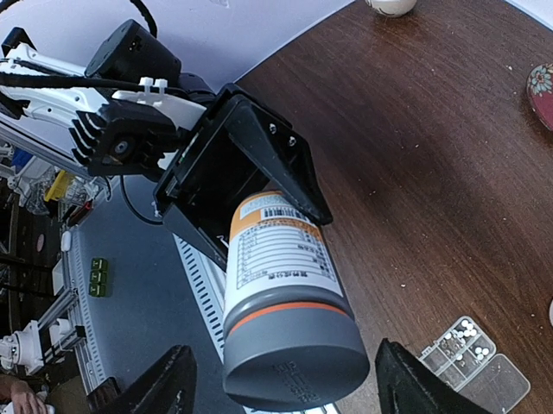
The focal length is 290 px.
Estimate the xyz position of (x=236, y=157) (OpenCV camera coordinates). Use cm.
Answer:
(-2.9, -3.1, 19.0)

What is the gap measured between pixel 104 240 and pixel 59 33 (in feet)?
1.546

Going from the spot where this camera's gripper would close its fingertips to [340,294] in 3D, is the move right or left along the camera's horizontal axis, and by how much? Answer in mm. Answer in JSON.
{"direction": "right", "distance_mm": 20}

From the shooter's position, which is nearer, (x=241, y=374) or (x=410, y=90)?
(x=241, y=374)

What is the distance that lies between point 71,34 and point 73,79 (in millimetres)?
487

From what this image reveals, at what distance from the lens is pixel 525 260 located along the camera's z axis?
274 millimetres

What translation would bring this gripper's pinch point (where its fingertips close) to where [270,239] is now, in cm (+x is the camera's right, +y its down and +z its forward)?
(-0.6, -4.0, 3.0)

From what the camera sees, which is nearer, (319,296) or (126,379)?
(319,296)

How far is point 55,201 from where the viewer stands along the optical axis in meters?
0.784

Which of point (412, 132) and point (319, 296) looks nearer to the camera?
point (319, 296)

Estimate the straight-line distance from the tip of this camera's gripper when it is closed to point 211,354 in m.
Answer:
0.381

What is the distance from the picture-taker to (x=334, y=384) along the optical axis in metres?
0.086

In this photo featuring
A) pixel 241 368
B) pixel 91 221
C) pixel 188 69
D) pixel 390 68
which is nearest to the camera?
pixel 241 368

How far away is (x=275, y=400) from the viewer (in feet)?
0.284

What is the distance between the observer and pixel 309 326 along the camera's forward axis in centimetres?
8.2

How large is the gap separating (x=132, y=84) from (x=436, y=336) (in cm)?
38.6

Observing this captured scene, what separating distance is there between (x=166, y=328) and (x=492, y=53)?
749 mm

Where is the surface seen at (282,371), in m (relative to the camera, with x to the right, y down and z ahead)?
(0.000, 0.051, 0.080)

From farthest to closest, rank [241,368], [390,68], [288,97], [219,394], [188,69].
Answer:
1. [188,69]
2. [288,97]
3. [390,68]
4. [219,394]
5. [241,368]

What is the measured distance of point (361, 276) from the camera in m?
0.363

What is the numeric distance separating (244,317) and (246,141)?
0.322 feet

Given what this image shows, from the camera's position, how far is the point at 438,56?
1.343 ft

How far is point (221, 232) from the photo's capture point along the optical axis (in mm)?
189

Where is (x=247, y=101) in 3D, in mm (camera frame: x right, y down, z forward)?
(-19, -60, 161)

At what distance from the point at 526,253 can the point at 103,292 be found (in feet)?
2.526

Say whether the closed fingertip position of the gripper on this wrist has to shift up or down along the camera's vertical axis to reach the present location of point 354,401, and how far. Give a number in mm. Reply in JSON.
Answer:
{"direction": "down", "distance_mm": 197}

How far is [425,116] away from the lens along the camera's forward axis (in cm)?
39.0
